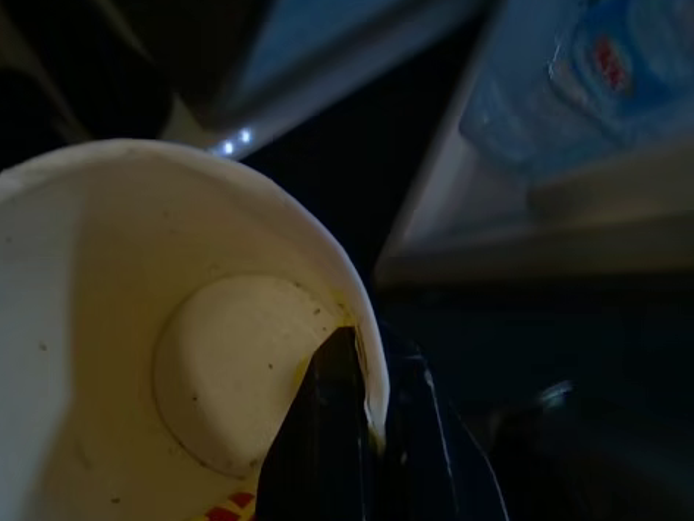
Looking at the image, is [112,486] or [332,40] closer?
[112,486]

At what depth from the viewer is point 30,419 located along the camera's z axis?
0.370ft

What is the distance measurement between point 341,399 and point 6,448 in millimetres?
70

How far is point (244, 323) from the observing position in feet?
0.463

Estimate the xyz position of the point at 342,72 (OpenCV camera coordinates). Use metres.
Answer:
(-0.005, -0.195, 0.625)

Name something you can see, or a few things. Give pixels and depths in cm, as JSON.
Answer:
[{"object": "white cup", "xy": [72, 398], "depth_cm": 12.6}]

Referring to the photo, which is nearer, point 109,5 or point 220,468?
point 220,468

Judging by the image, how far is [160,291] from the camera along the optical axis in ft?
0.450

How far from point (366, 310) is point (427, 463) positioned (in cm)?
2.2

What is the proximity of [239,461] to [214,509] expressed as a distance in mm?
19

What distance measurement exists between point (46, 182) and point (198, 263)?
0.057 meters

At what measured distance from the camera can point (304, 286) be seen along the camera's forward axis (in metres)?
0.131

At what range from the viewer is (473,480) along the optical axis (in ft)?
0.226

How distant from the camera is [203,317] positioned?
14.4 cm

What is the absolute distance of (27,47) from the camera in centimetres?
55.0

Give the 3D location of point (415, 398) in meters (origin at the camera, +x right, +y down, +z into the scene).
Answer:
(0.009, 0.018, 0.077)

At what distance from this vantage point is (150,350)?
0.146 meters

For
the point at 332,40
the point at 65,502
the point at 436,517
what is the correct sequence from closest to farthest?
the point at 436,517 → the point at 65,502 → the point at 332,40
